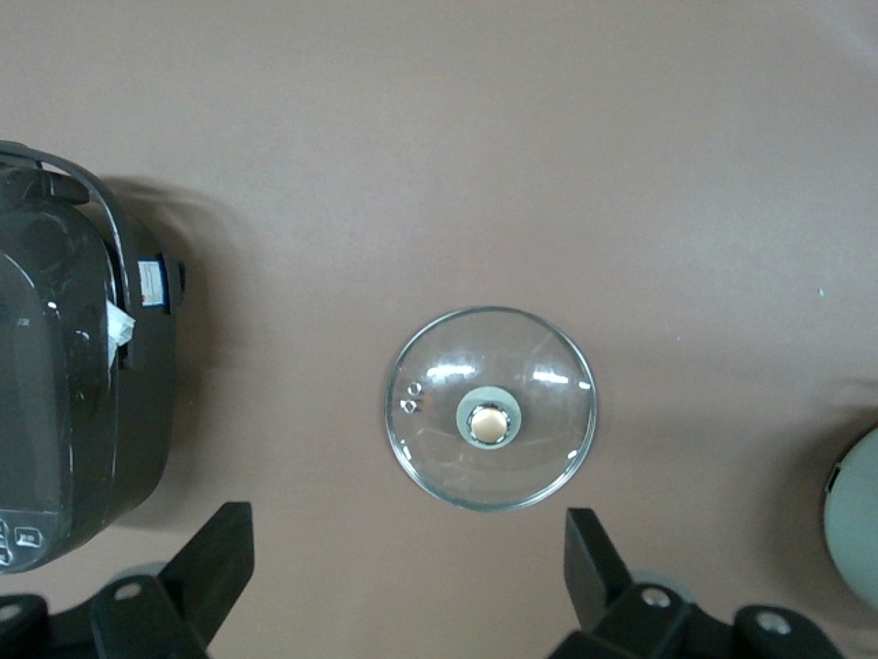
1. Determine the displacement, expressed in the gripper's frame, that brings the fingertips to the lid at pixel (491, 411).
Right: 0.060 m, down: 0.051 m and forward: 0.388 m.
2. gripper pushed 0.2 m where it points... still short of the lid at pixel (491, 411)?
Yes.
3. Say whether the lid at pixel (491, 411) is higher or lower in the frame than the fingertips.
Higher.
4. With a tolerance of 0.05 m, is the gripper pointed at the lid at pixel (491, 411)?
No.
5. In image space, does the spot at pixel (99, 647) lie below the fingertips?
Yes.
